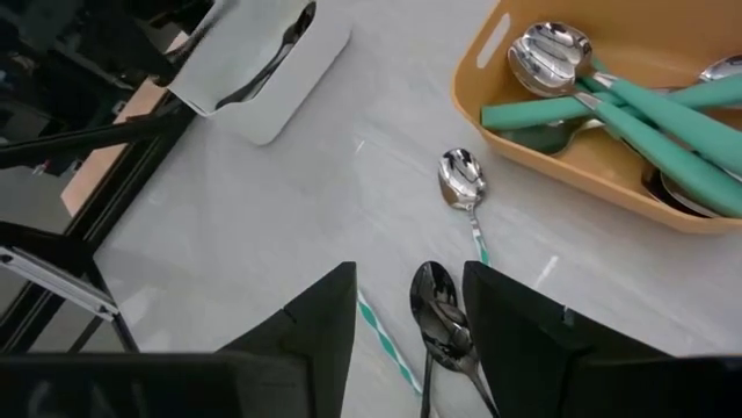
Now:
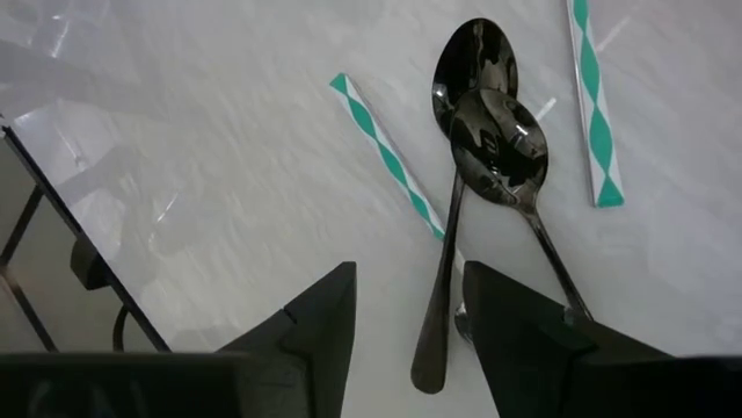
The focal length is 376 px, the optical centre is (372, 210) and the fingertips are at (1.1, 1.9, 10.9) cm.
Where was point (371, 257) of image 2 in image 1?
[377, 410]
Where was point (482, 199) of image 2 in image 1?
[445, 368]
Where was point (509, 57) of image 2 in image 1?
[450, 283]
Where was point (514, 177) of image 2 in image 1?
[460, 353]
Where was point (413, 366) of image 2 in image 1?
out of view
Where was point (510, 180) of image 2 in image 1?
[455, 355]
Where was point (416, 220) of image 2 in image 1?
[404, 383]
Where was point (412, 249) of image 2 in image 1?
[403, 405]
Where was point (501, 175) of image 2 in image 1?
[450, 352]
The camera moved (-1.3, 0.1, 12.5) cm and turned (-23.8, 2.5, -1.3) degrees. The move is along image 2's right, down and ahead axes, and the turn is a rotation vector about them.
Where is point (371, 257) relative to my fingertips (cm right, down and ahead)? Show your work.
Match in image 1: (377, 410)
Lens distortion: small, but the point shifts too little to triangulate reliably
Estimated depth ≈ 20.3 cm
Right of the camera = (x − centre x) × depth ÷ focal length = (371 − 372) × 20.3 ÷ 376 = -0.1 cm
Down from the camera = (y − centre y) × depth ÷ focal length = (257 − 210) × 20.3 ÷ 376 = 2.5 cm
Offset = (right, down, depth) − fingertips = (-0.1, 2.5, 20.3) − (1.1, 1.9, 10.9) = (-1.2, 0.6, 9.4) cm
Is that point where the fingertips would close? no
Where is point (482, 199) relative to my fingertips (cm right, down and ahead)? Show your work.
Match in image 1: (445, 368)
Lens distortion: small
Corrected for the turn = (445, 368) rotated by (23.8, -2.5, 1.3) degrees = (421, 204)
Disparity in x = 421 − 482 = -61 px
Pixels from centre = 421 − 372 = 49 px
Depth = (focal length × move right − pixels from centre × move ahead) ÷ disparity = (376 × (-1.3) − 49 × 12.5) ÷ (-61) = (-488.8 − 612.5) ÷ (-61) = -1101.3 ÷ (-61) = 18.1 cm
Right of the camera = (x − centre x) × depth ÷ focal length = (482 − 372) × 18.1 ÷ 376 = 5.3 cm
Down from the camera = (y − centre y) × depth ÷ focal length = (199 − 210) × 18.1 ÷ 376 = -0.5 cm
Offset = (right, down, depth) − fingertips = (5.3, -0.5, 18.1) − (1.1, 1.9, 10.9) = (4.2, -2.4, 7.2) cm
Is that point where the fingertips would close? no
